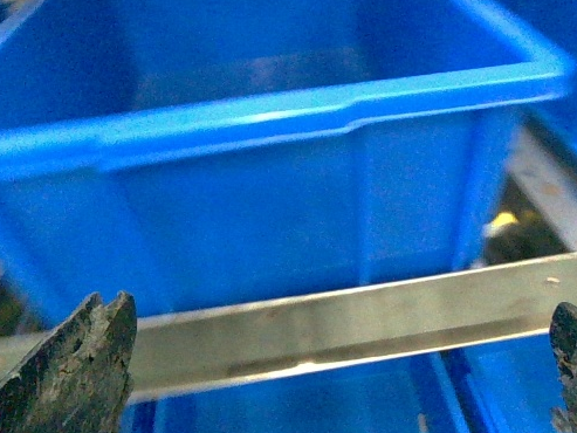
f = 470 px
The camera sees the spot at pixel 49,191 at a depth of nine inches.
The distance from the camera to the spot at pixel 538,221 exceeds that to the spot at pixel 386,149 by five inches.
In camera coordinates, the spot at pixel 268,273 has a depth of twelve inches.
